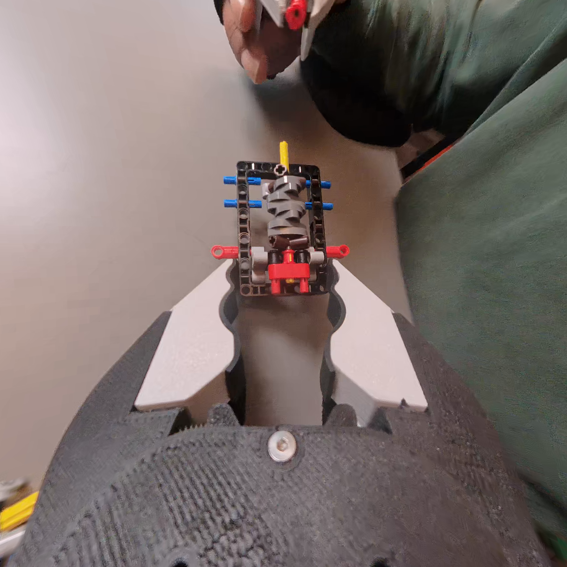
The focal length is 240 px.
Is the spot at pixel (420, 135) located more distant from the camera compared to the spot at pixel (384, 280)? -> yes
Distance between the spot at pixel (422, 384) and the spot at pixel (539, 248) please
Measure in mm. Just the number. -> 184
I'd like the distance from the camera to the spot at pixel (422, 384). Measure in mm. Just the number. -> 67
